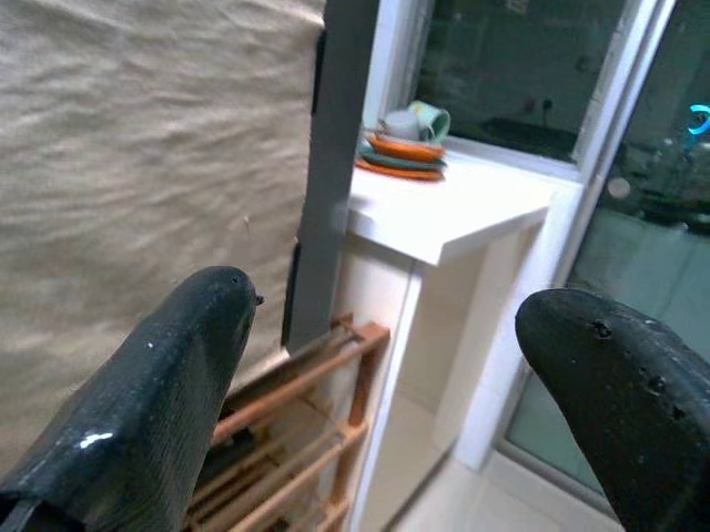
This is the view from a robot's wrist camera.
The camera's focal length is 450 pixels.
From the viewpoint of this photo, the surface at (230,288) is 4 inches away.
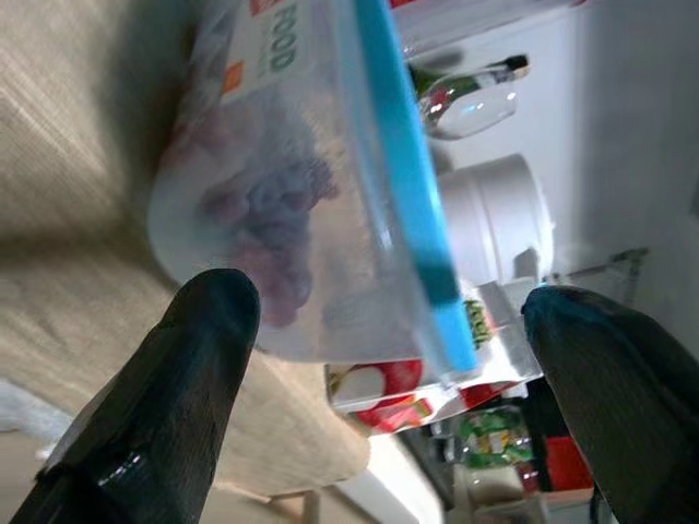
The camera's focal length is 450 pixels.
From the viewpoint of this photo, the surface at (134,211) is 5 inches away.
